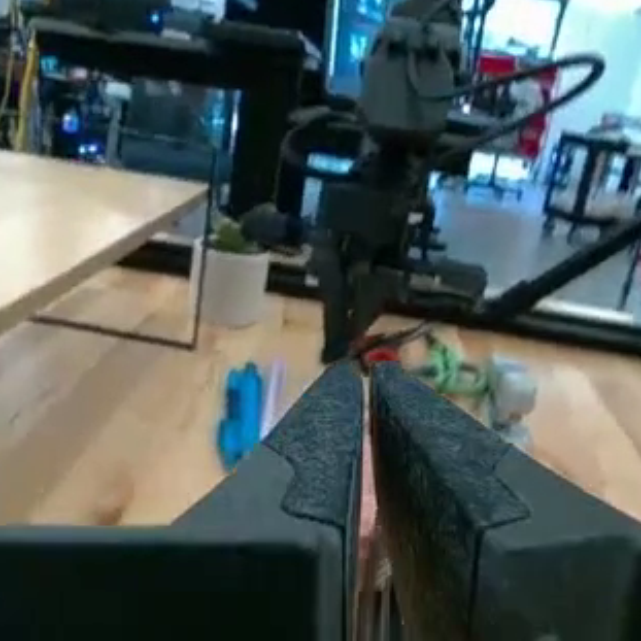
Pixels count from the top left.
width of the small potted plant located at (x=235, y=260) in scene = 71 mm
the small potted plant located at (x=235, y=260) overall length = 101 mm
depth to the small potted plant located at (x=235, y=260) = 640 mm
